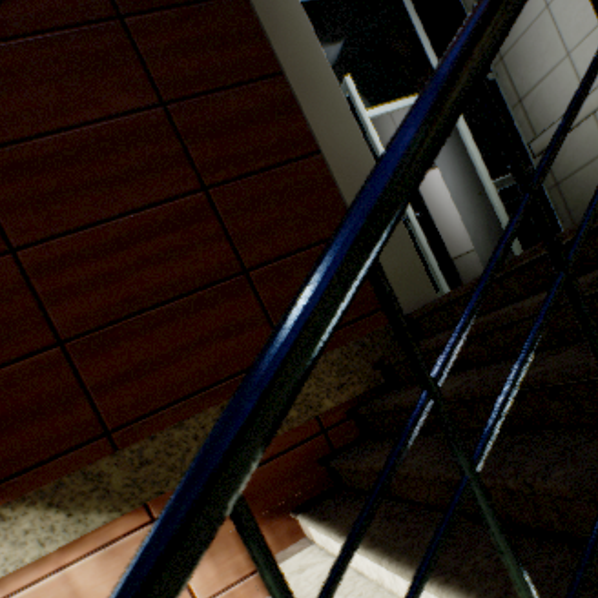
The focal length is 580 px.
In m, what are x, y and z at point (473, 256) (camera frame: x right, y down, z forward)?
(2.97, -0.70, 9.68)

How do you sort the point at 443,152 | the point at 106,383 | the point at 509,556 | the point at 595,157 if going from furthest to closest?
the point at 443,152, the point at 595,157, the point at 106,383, the point at 509,556

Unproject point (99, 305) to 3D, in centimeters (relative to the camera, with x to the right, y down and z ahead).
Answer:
(-99, 6, 321)

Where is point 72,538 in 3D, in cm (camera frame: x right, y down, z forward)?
(-108, 117, 288)

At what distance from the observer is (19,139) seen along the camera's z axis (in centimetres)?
334

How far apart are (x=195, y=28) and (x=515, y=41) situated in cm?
395

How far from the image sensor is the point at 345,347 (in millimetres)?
3405

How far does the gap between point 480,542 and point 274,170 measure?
2.61 metres

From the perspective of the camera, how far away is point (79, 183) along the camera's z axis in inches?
132

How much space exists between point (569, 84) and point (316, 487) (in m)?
4.79

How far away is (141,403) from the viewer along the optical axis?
3.13m

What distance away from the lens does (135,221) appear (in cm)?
336

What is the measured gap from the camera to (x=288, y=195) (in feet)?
11.8

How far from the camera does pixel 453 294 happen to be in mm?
2829

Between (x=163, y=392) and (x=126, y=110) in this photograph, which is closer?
(x=163, y=392)

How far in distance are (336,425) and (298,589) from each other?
1101 millimetres

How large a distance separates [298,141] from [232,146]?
390 mm

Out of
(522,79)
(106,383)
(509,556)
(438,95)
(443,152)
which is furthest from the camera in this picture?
(443,152)

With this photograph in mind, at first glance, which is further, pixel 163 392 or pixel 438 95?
pixel 163 392

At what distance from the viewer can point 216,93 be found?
3635mm

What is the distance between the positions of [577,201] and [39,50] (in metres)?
5.03

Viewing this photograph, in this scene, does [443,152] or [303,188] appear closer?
[303,188]

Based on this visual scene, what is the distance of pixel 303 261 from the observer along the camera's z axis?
3.51 meters
